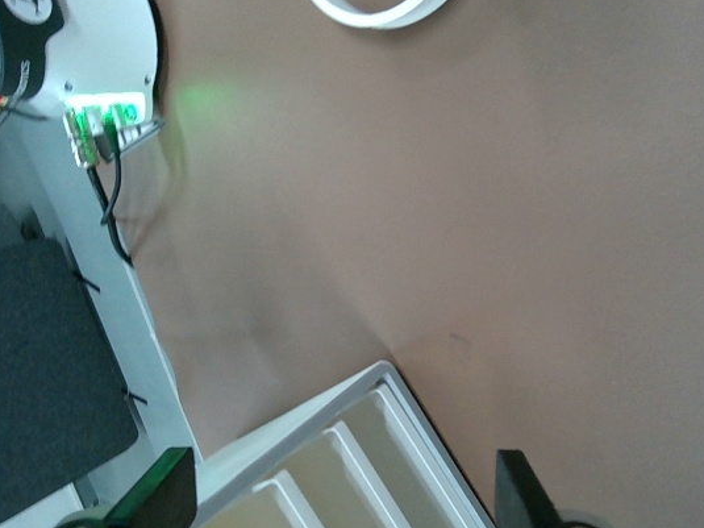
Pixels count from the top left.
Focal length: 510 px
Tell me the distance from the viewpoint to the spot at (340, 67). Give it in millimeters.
420

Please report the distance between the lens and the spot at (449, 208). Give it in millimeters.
393

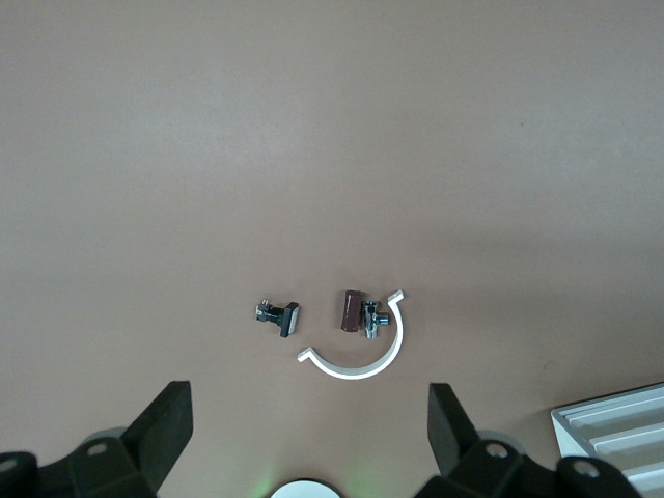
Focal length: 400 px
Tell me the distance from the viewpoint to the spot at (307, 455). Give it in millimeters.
704

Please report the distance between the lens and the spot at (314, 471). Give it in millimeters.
709

